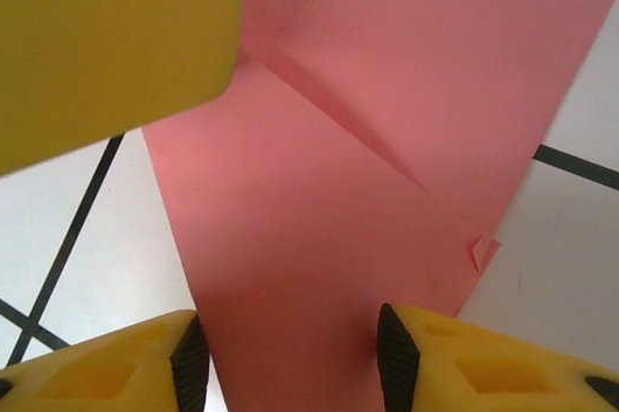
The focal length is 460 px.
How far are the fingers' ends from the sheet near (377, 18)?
approx 81 millimeters

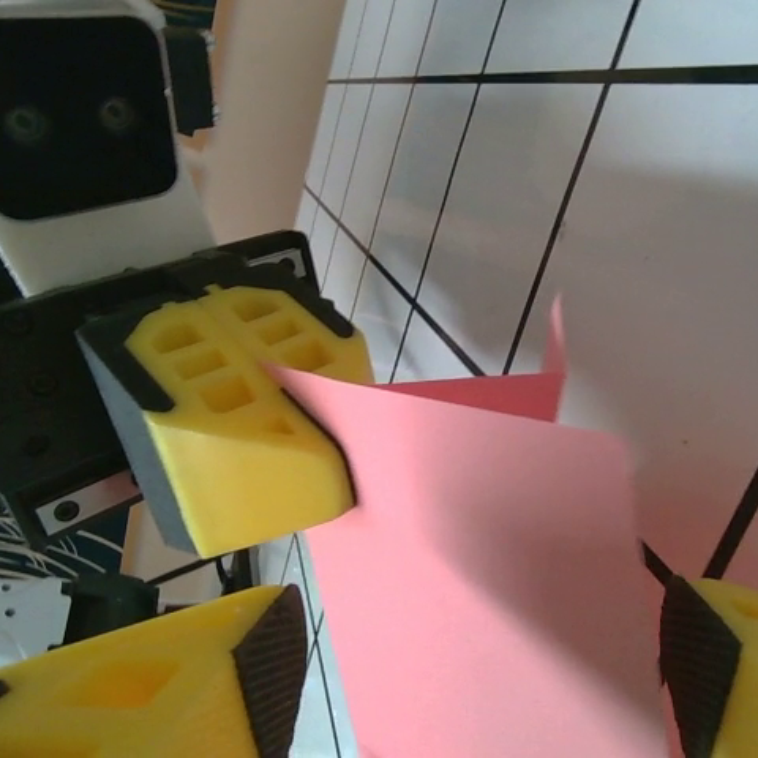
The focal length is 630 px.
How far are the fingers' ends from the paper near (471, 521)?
approx 14 millimeters

